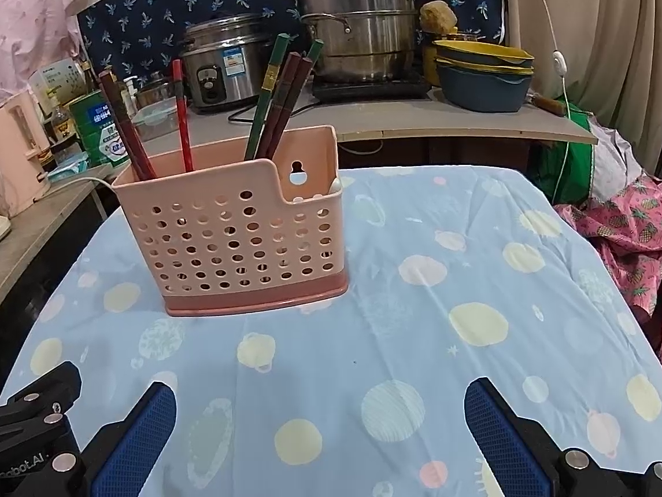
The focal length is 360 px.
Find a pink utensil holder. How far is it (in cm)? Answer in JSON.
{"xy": [230, 237], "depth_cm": 28.0}
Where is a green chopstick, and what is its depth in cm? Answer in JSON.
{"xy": [282, 41], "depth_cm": 17.5}
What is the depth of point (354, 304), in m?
0.323
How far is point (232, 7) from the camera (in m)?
0.855
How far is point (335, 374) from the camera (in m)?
0.271
